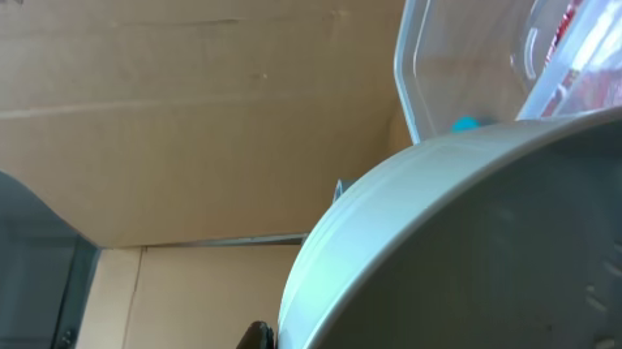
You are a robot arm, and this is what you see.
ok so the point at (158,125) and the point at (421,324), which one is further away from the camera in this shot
point at (158,125)
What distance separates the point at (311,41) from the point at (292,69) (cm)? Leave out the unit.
5.7
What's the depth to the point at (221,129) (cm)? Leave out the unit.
73.6
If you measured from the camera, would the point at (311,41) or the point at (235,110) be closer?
point at (311,41)
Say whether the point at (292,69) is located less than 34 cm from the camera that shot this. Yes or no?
no
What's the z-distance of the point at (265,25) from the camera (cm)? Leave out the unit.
57.1
